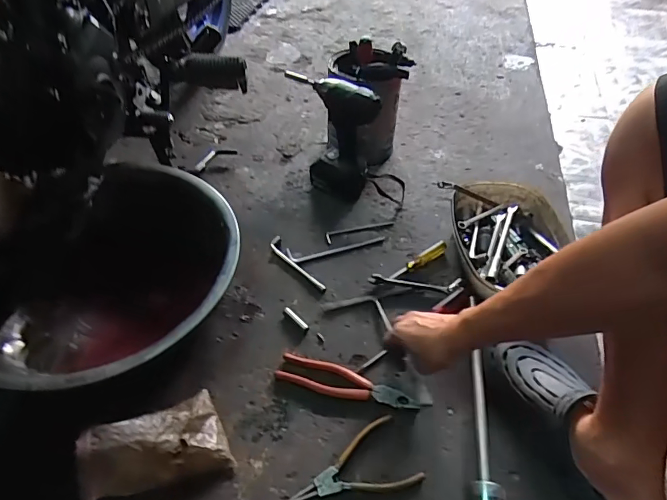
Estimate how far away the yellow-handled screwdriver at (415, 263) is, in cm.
80.1
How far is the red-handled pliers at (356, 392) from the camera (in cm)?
64.8
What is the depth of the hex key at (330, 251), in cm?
83.6
